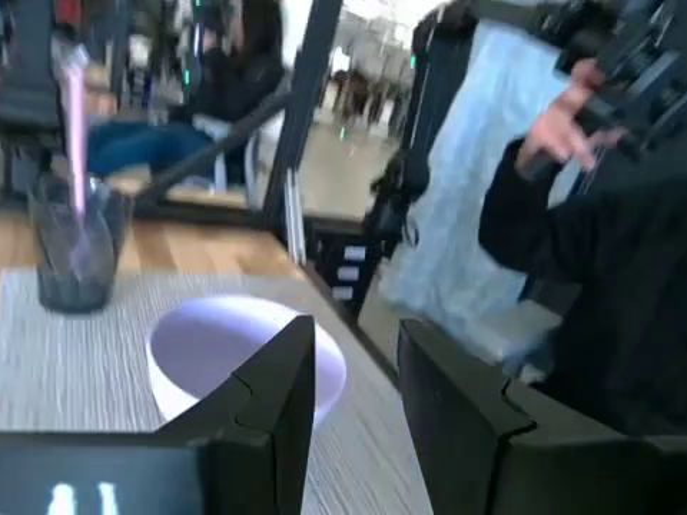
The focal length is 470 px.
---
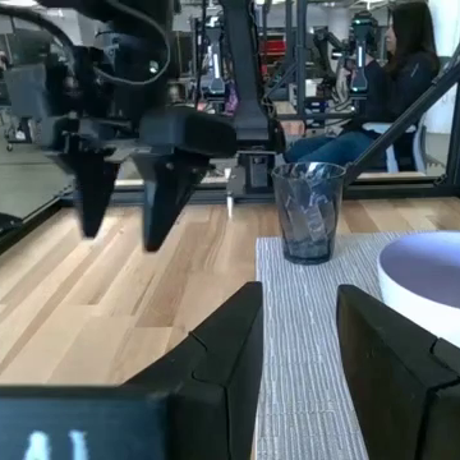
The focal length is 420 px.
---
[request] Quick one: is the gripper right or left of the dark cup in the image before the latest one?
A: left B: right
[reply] B
